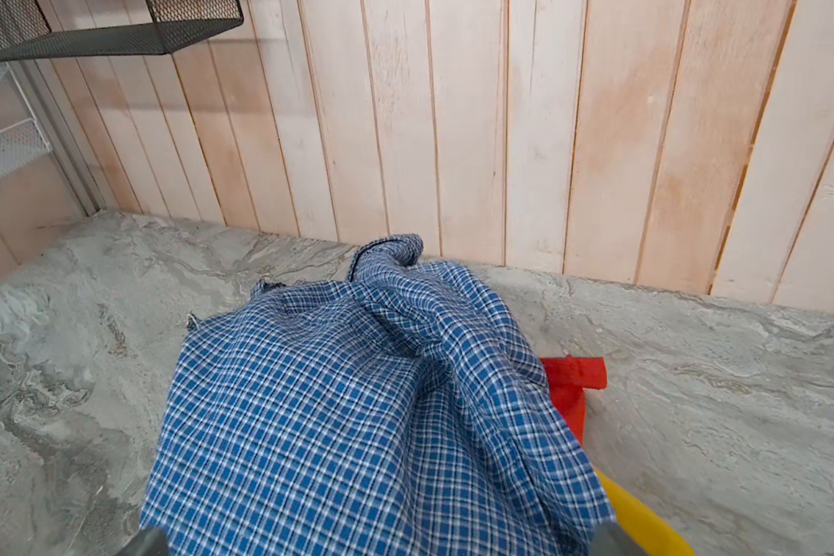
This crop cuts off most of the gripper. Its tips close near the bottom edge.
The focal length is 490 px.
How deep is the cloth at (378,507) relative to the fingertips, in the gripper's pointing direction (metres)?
Around 0.063 m forward.
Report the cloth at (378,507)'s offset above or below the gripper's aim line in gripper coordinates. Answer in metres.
Go 0.066 m down.
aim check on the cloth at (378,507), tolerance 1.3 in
no
